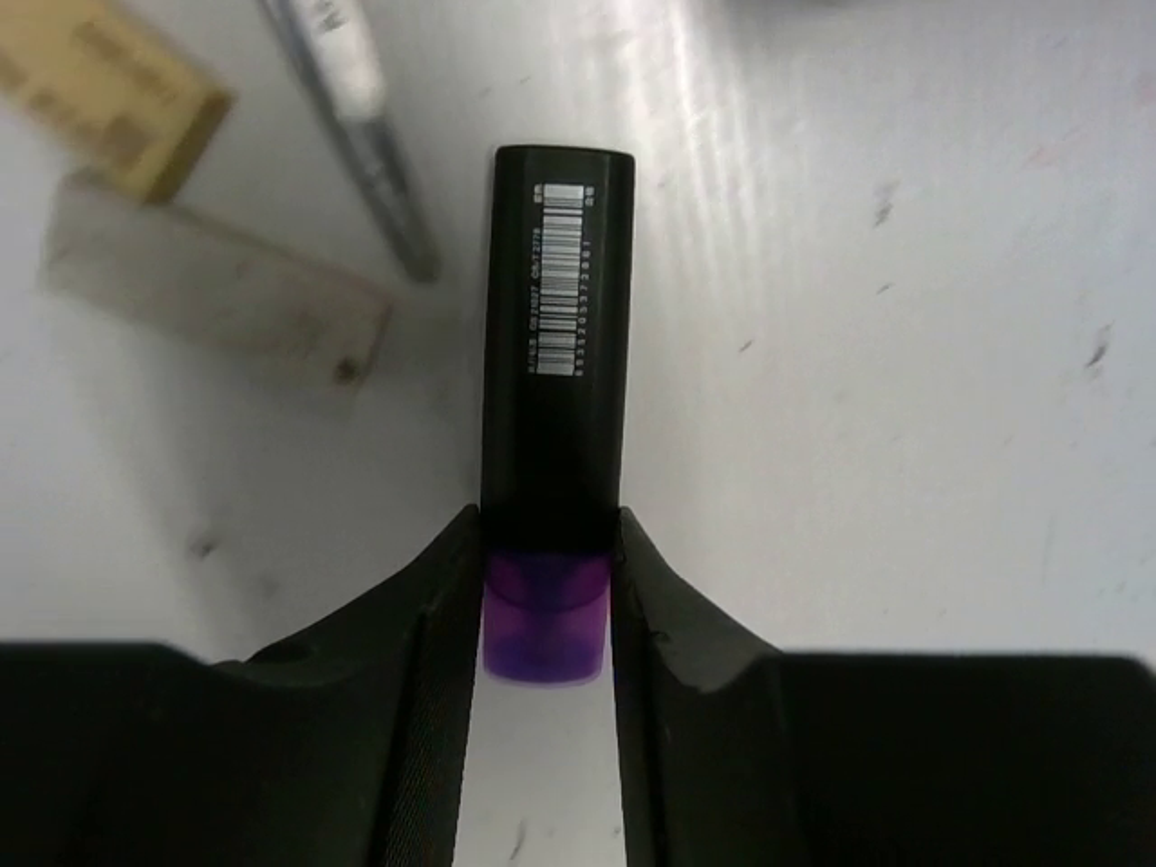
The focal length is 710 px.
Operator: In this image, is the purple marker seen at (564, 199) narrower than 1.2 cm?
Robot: Nope
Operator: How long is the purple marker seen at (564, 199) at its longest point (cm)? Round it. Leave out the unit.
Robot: 10
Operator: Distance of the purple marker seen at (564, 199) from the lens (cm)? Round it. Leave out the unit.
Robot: 12
